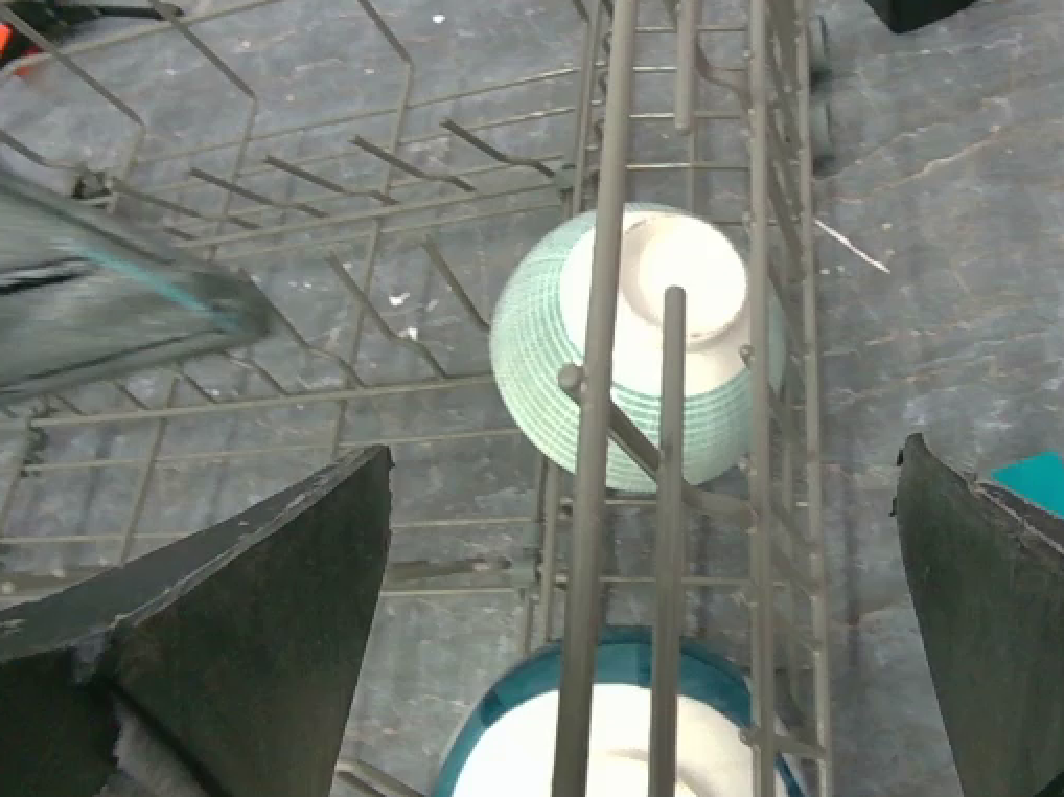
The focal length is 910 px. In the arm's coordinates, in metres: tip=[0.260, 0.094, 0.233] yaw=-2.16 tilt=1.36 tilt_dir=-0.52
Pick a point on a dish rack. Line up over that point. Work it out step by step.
Dish rack: at (394, 256)
Spot straight below the gripper: (832, 652)
Gap right in the picture ≈ -0.223 m
Gap up in the picture ≈ 0.224 m
Picture right, in the arm's axes = (cos(yaw), sin(yaw)) = (cos(-2.16), sin(-2.16)) = (-0.556, -0.831)
Picture up, in the arm's axes = (-sin(yaw), cos(yaw)) = (0.831, -0.556)
Move = gap right * picture right + gap up * picture up = -0.223 * (-0.556, -0.831) + 0.224 * (0.831, -0.556) = (0.310, 0.061) m
Target = tip + move = (0.260, 0.094) + (0.310, 0.061) = (0.570, 0.155) m
Distance to move = sqrt(0.310^2 + 0.061^2) = 0.316 m
Lined up to begin with (within 0.02 m)? 0.316 >= 0.02, so no
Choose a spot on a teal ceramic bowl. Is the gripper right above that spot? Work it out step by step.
Teal ceramic bowl: at (678, 254)
Spot straight below the gripper: (832, 652)
Gap right in the picture ≈ -0.026 m
Gap up in the picture ≈ 0.115 m
Picture right, in the arm's axes = (cos(yaw), sin(yaw)) = (cos(-2.16), sin(-2.16)) = (-0.556, -0.831)
Picture up, in the arm's axes = (-sin(yaw), cos(yaw)) = (0.831, -0.556)
Move = gap right * picture right + gap up * picture up = -0.026 * (-0.556, -0.831) + 0.115 * (0.831, -0.556) = (0.110, -0.042) m
Target = tip + move = (0.260, 0.094) + (0.110, -0.042) = (0.370, 0.052) m
Distance to move = sqrt(0.110^2 + (-0.042)^2) = 0.118 m
Lined up (within 0.02 m)? 0.118 >= 0.02, so no
